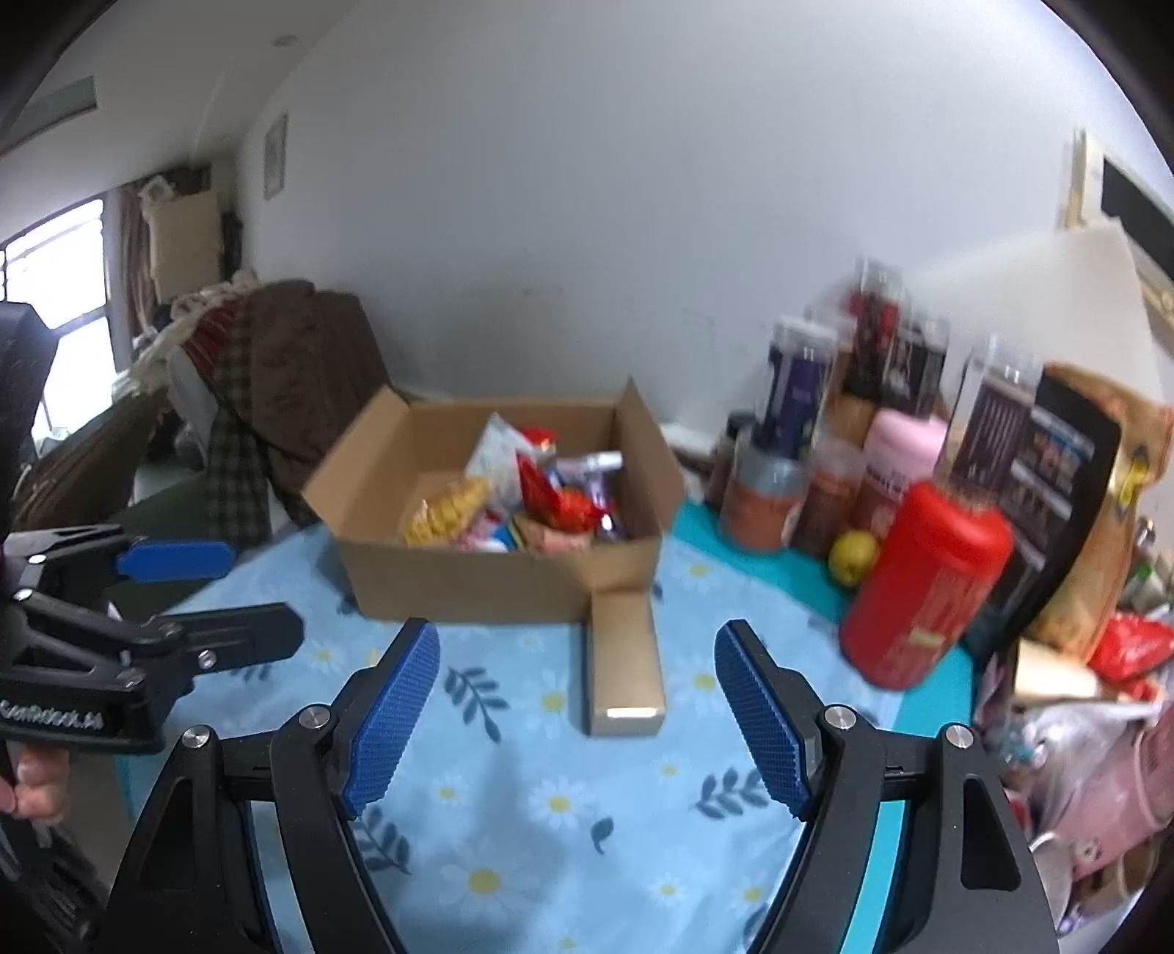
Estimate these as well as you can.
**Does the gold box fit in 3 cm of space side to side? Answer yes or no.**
No

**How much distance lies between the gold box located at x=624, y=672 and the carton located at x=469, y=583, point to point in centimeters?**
Somewhere around 12.2 cm.

